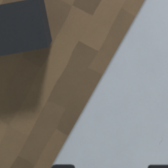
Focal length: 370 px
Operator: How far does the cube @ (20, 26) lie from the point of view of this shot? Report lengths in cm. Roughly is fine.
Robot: roughly 25 centimeters
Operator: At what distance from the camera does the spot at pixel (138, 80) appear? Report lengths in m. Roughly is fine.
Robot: roughly 0.30 meters
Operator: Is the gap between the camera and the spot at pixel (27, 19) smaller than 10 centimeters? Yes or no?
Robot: no
